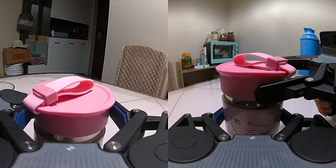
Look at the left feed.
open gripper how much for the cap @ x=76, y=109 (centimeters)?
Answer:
approximately 7.2 cm
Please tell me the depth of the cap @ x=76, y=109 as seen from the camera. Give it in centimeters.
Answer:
approximately 11.0 cm
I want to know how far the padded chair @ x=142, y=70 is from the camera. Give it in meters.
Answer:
approximately 1.130 m
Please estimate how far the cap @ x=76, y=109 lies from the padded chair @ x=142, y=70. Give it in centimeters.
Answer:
approximately 118.1 cm
